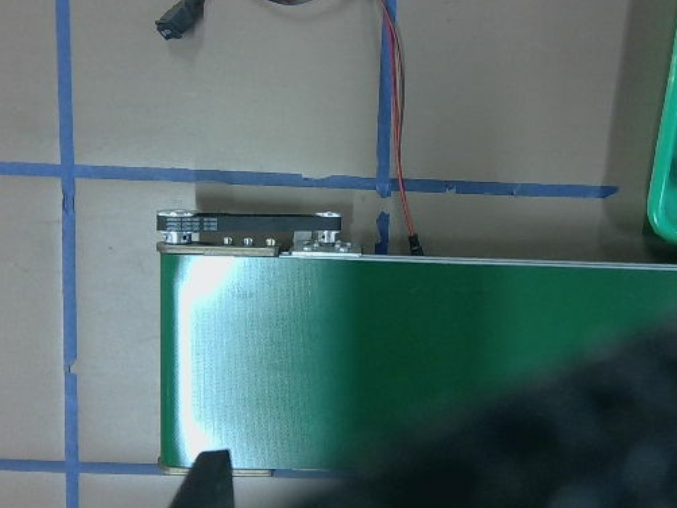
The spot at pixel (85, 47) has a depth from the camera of 0.47m.
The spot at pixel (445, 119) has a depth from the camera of 0.47m.
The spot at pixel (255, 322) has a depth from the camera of 0.42m.
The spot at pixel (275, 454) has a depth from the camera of 0.44m.
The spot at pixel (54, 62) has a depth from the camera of 0.47m.
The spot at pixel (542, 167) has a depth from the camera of 0.48m.
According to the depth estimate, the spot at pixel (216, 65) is 0.47m from the camera.
